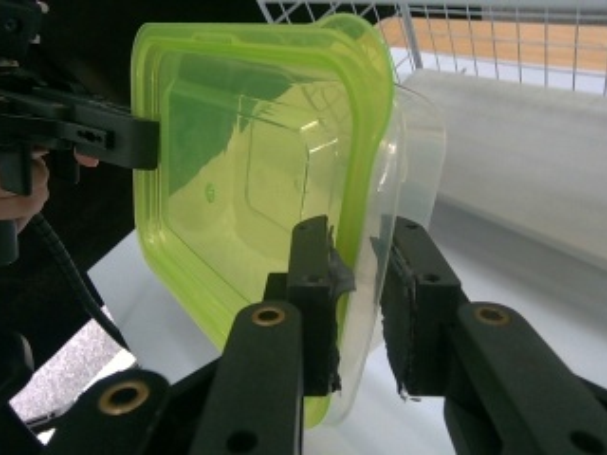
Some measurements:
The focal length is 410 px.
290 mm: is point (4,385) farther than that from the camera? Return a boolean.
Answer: true
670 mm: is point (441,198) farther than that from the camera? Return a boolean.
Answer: false
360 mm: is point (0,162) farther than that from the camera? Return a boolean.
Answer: false
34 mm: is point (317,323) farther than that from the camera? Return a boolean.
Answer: true
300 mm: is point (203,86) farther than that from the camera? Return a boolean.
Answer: false
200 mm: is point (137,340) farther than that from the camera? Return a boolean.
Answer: true
